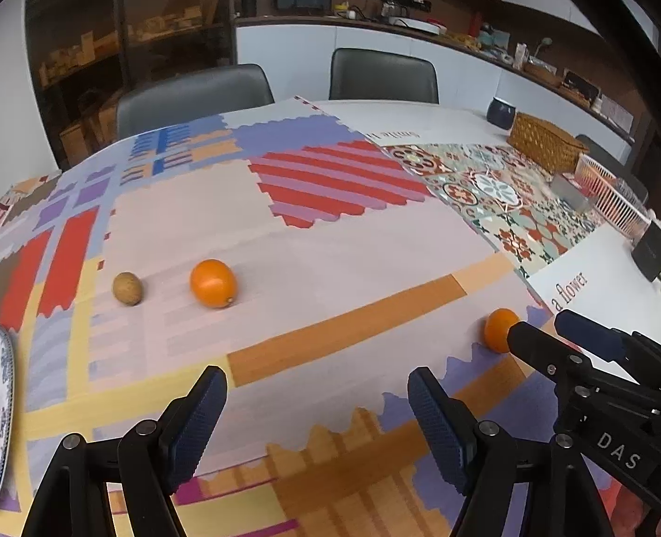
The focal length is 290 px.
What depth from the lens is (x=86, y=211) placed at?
0.28m

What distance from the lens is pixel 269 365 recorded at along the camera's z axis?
0.17 m

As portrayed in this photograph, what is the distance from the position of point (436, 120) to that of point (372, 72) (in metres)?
0.31

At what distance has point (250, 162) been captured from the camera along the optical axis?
35.6 centimetres

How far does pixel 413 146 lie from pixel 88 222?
493 mm

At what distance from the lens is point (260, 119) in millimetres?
489

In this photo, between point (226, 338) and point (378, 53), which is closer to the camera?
point (226, 338)

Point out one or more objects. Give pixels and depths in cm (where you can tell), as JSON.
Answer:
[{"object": "brown fruit", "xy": [127, 288], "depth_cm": 18.1}, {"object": "plate", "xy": [5, 380]}]

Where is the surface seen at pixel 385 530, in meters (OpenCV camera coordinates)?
(0.033, 0.141, 0.106)

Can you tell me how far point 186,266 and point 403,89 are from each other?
86.4 cm

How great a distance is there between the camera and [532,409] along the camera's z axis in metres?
0.16

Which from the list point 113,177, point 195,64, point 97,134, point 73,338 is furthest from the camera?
point 195,64

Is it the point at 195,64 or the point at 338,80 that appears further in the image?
the point at 195,64

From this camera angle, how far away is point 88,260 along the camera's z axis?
0.22m

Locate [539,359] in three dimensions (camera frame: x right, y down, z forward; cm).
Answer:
(9.9, 3.9, 10.4)

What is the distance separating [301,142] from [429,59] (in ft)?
3.94

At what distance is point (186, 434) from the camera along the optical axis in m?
0.07

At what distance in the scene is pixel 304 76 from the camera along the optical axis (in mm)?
957
